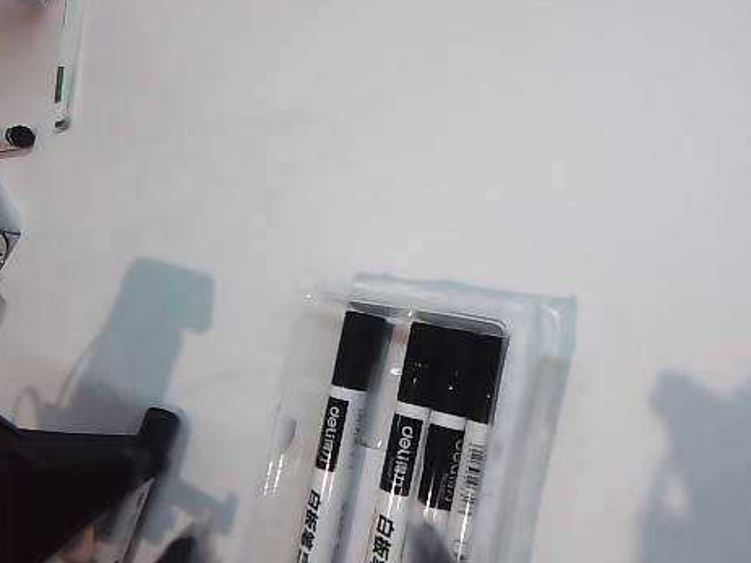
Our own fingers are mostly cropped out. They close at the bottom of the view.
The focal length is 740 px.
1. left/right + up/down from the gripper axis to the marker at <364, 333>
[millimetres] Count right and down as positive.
[-1, 103]
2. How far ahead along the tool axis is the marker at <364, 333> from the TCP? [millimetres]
175
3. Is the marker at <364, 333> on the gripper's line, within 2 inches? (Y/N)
N
